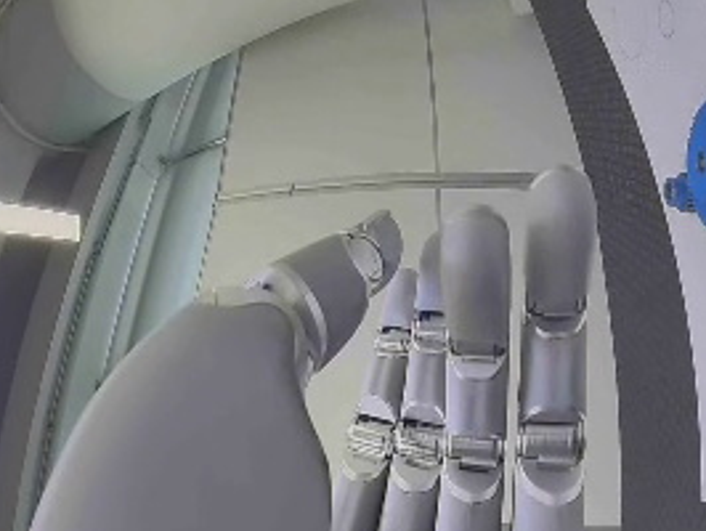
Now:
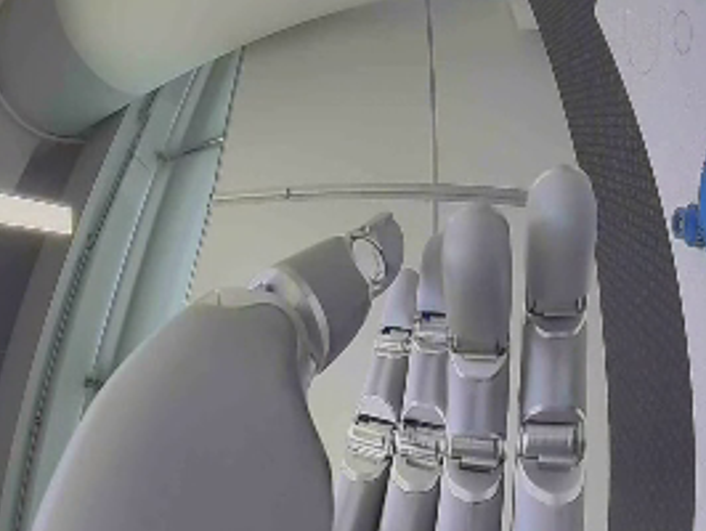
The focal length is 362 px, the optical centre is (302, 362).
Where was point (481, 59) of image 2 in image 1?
[478, 48]
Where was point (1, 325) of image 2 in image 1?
[10, 335]
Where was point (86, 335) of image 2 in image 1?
[95, 341]
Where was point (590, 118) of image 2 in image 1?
[585, 100]
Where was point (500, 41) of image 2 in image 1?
[496, 29]
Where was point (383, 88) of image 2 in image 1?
[382, 82]
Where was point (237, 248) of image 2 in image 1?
[244, 246]
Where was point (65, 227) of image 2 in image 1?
[72, 234]
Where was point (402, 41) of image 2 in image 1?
[399, 34]
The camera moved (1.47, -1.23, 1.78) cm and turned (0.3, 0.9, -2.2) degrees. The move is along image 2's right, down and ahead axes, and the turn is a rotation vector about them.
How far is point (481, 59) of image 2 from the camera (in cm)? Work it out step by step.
Same point in image 1: (478, 48)
Lens distortion: too large to triangulate
Depth by eye ≈ 110.1 cm
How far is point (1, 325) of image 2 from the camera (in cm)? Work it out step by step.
Same point in image 1: (10, 335)
Lens distortion: too large to triangulate
Depth by eye ≈ 160.0 cm
